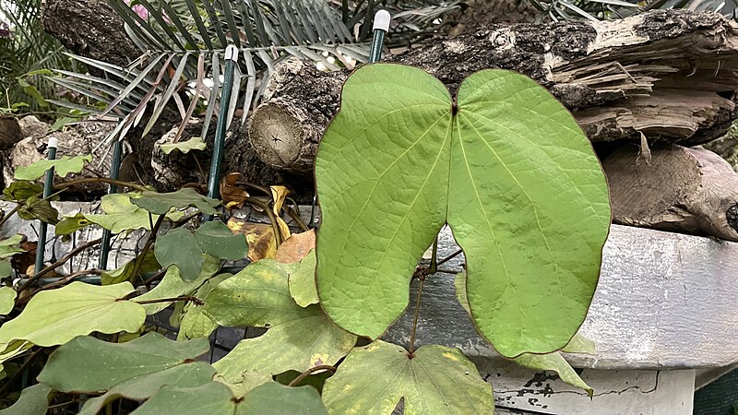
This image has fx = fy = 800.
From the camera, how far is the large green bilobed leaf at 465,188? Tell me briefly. I'd estimate 55.3 centimeters.
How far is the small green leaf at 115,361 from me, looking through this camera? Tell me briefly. The depth is 57.1 centimeters.
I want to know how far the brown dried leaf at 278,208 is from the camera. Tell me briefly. Maybe 76.7 centimeters.
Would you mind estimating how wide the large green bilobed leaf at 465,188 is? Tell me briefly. 20.5 centimeters, roughly.
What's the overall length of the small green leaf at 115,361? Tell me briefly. Roughly 12.3 centimeters.
